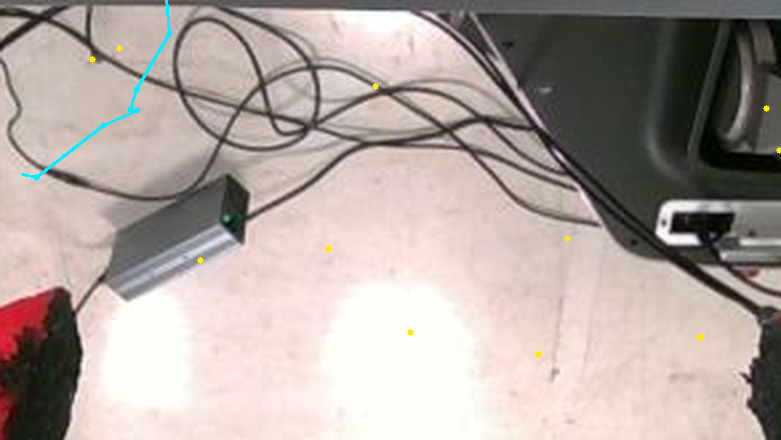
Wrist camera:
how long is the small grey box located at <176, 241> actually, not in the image approx. 0.7 ft
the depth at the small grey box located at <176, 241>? approx. 4.5 ft
